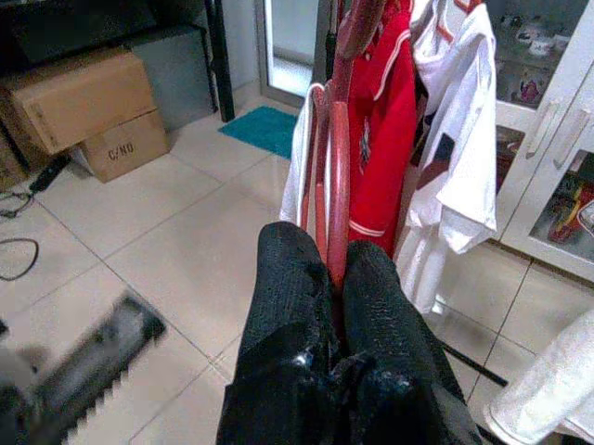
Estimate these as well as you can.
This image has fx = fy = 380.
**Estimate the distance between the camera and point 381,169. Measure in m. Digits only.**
0.508

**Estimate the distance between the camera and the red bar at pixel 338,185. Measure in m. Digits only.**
0.088

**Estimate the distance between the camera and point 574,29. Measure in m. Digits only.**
0.837

